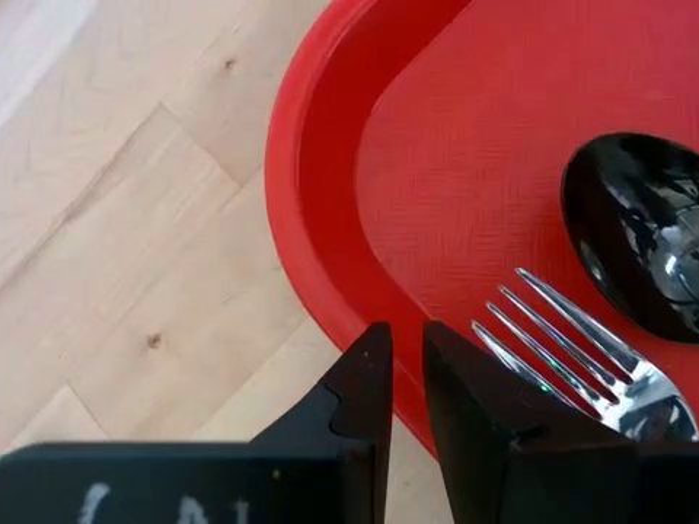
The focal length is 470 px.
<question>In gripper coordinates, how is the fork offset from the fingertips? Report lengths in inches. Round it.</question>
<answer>2 inches right, 1 inch down and 0 inches back.</answer>
